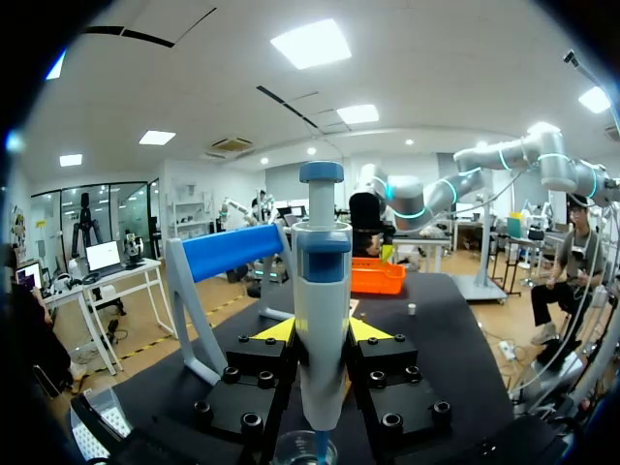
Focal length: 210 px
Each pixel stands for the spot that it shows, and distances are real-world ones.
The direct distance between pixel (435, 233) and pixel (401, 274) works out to five feet.
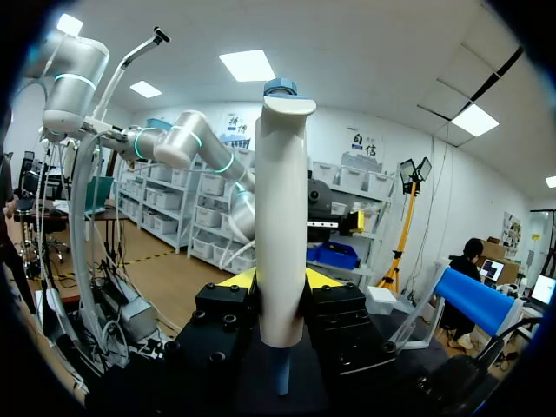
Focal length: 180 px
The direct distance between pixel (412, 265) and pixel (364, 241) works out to three feet.
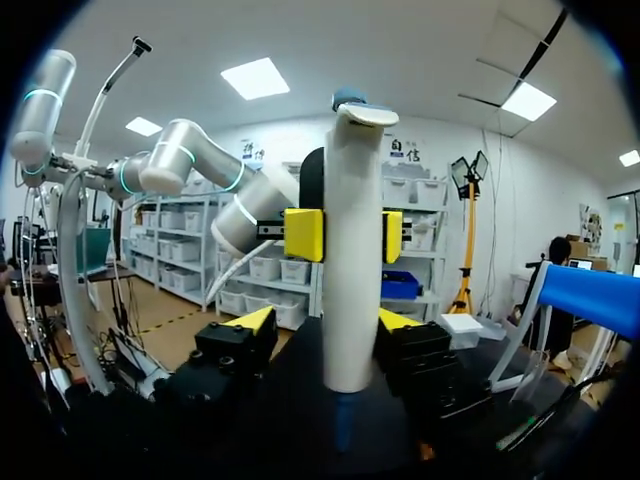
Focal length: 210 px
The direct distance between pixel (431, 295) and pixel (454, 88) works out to seven feet.
